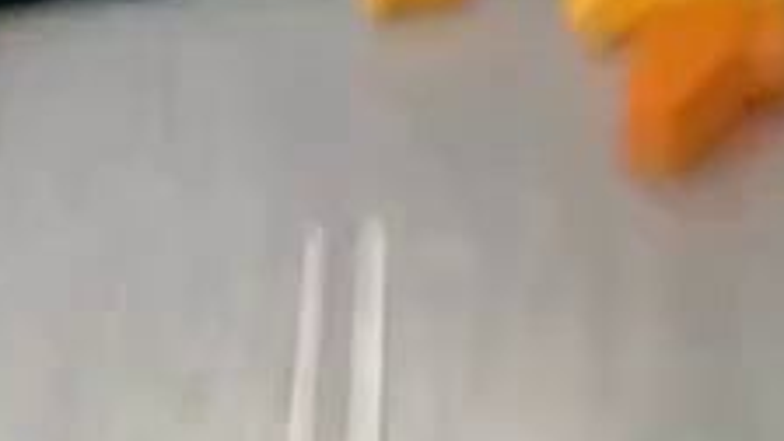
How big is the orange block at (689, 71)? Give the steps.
Real size ≈ 5.3 cm
Edge pixels: (689, 15), (689, 166)
Size in pixels = 166 − 15 = 151 px
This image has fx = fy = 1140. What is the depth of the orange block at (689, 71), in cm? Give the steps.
Depth = focal length × real size ÷ size in pixels = 1140 × 5.3 ÷ 151 = 40.0 cm
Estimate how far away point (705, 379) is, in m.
0.343
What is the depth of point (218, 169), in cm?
46.2
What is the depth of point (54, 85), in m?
0.531
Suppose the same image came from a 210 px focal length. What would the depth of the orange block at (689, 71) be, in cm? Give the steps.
Depth = focal length × real size ÷ size in pixels = 210 × 5.3 ÷ 151 = 7.4 cm
